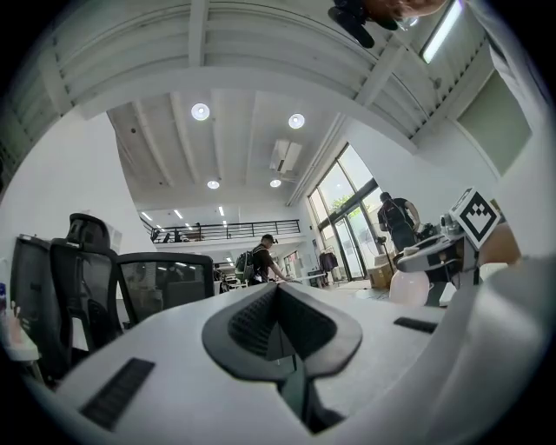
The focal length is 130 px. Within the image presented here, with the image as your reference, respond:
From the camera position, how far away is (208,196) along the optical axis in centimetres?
589.1

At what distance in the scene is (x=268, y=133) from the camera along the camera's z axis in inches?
175.80

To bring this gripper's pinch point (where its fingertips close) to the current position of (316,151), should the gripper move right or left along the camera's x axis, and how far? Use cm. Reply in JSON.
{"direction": "right", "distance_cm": 152.9}

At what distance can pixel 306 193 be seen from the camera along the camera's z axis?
21.149 ft

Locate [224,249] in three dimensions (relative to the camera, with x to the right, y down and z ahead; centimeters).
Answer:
(-226.9, 125.2, 537.5)

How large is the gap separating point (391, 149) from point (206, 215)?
735.0cm

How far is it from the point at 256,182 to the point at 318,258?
189.06 inches

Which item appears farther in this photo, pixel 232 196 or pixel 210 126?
pixel 232 196

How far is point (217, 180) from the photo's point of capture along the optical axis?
6.051 meters

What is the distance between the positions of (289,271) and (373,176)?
5.460 meters

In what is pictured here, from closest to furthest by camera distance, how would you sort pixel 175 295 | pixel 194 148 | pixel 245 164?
pixel 175 295 < pixel 194 148 < pixel 245 164

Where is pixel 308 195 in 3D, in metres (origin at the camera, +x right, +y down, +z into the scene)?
(1.659, -1.262, 6.621)

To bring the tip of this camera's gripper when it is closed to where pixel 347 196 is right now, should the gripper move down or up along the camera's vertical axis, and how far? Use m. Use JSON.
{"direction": "up", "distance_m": 0.907}

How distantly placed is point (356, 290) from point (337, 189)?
144.56 inches

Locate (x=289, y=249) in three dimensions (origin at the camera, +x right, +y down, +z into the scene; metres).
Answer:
(0.675, 1.522, 6.765)

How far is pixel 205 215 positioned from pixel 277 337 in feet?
21.202

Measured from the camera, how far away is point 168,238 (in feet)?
16.457

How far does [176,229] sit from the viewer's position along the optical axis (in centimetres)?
511.4

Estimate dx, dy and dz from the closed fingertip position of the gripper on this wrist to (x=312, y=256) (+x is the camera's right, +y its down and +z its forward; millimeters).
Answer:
(1678, 1696, 5872)

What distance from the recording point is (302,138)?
4814 millimetres

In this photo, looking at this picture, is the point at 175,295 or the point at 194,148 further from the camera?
the point at 194,148

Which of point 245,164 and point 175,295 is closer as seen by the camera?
point 175,295

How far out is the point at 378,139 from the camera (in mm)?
2647

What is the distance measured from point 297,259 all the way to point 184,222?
583.5cm

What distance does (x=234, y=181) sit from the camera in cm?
635.7

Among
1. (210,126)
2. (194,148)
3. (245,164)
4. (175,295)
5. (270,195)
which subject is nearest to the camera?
(175,295)

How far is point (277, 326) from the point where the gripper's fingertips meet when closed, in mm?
597
